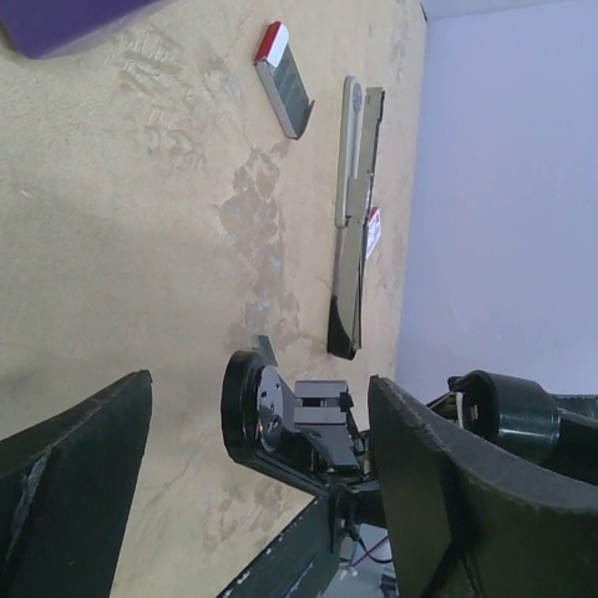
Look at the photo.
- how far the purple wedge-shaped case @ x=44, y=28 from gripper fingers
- 5.3 inches
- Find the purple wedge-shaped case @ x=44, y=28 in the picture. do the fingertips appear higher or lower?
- lower
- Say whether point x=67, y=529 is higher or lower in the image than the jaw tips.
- lower
